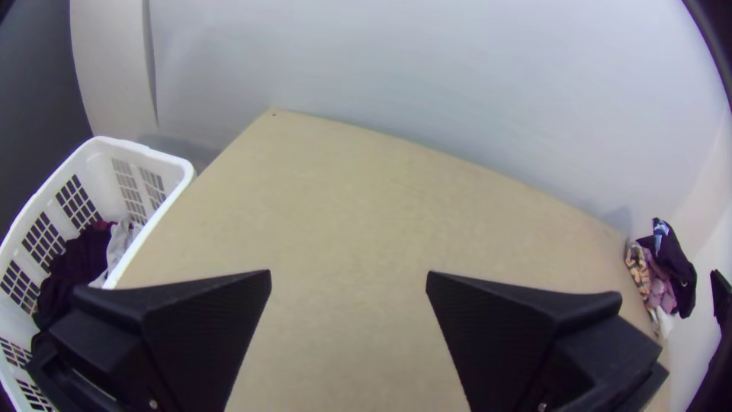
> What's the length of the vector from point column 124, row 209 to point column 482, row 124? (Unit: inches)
33.4 in
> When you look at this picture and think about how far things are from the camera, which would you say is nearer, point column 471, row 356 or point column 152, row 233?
Point column 471, row 356
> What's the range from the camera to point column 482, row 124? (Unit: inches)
18.2 in
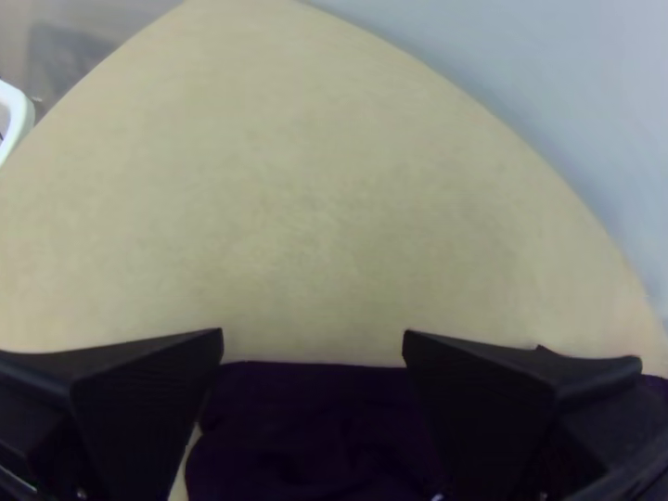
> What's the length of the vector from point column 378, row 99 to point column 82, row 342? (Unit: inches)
9.4 in
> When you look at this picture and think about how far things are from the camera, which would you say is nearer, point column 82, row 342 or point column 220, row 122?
Point column 82, row 342
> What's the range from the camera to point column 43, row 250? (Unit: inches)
4.5 in
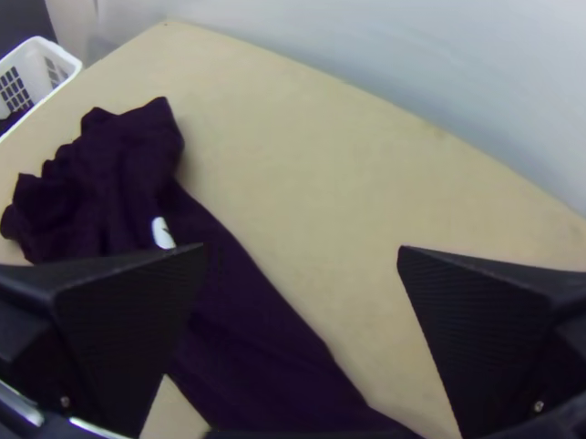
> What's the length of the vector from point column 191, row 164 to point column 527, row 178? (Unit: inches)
21.4 in
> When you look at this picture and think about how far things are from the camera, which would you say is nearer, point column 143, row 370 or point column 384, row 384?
Point column 143, row 370
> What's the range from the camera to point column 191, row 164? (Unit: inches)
14.3 in
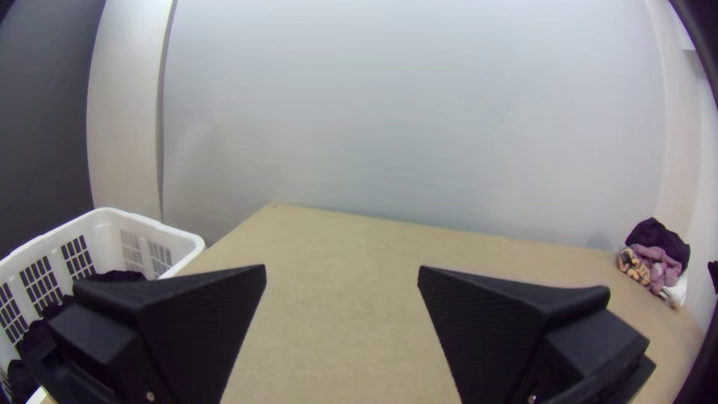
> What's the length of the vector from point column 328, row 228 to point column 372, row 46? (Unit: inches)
15.1 in
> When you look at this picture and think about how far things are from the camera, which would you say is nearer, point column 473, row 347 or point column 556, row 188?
Point column 473, row 347
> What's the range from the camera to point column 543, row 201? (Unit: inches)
20.6 in
